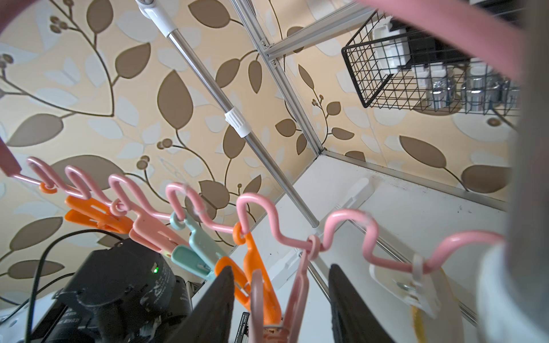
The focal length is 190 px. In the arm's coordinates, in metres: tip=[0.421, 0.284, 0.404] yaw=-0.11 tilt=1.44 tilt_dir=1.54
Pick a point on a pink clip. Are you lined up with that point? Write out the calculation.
Pink clip: pixel (298, 293)
Where the gripper would land if lowered straight down: (280, 277)
Offset right in the image ≈ 0.008 m
Offset up in the image ≈ -0.007 m
Image right, in the arm's axes = (cos(yaw), sin(yaw)) = (cos(-0.11), sin(-0.11)) = (0.994, -0.110)
Image up, in the arm's axes = (-sin(yaw), cos(yaw)) = (0.110, 0.994)
Move = offset right × image right + offset up × image up = 0.008 × (0.994, -0.110) + (-0.007) × (0.110, 0.994) = (0.007, -0.008) m
Goal = tip + move = (0.421, 0.284) + (0.007, -0.008) = (0.428, 0.276) m
Length of the move = √(0.007² + (-0.008)²) = 0.011 m
Lined up (within 0.02 m)? 0.011 < 0.02, so yes
